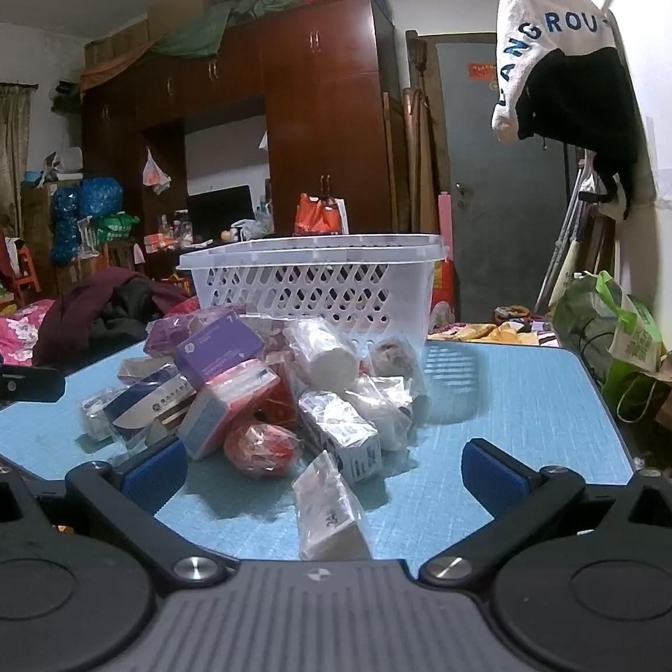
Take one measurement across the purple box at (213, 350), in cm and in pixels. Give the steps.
Real size: about 5.9 cm
Edges: (180, 370), (251, 329)
Apparent size = sqrt((251 - 180)^2 + (370 - 329)^2) = 82 px
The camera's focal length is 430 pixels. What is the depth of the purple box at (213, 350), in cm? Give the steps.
Depth = focal length * real size / apparent size = 430 * 5.9 / 82 = 30.9 cm
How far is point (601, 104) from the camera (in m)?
0.964
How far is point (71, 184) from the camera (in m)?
3.088
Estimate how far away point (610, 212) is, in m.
1.173
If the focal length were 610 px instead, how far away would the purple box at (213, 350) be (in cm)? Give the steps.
Depth = focal length * real size / apparent size = 610 * 5.9 / 82 = 43.9 cm
